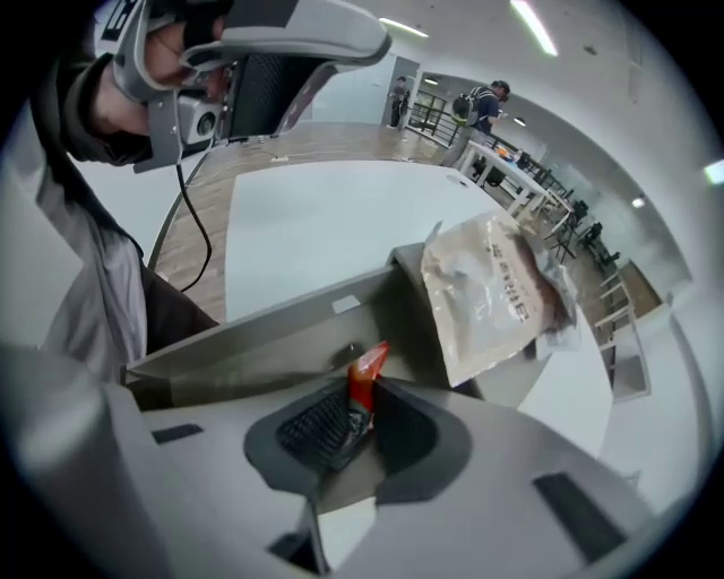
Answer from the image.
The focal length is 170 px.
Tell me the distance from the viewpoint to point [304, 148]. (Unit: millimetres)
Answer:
2097 millimetres
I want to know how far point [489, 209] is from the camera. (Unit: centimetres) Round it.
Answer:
32 centimetres
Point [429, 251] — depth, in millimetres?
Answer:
98 millimetres
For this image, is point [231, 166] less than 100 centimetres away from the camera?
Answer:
no
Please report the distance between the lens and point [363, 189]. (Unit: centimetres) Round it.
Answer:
26 centimetres
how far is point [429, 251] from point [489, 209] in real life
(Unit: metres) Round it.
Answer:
0.38 metres
